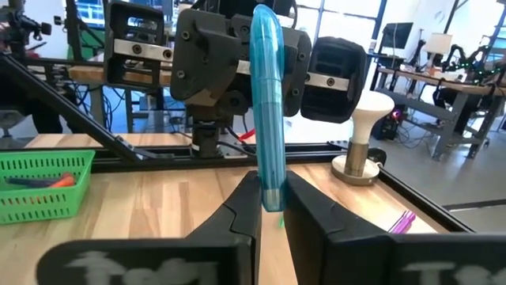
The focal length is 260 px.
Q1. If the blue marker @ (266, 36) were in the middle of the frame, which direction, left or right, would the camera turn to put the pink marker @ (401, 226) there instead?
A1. right

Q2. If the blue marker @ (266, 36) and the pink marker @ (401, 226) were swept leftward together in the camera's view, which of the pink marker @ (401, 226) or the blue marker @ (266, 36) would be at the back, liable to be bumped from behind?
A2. the pink marker

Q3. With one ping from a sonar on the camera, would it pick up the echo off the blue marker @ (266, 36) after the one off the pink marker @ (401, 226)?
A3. no

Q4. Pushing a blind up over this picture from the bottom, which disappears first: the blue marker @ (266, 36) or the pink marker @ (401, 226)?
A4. the pink marker

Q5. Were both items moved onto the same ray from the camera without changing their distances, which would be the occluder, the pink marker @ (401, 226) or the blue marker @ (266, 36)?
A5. the blue marker

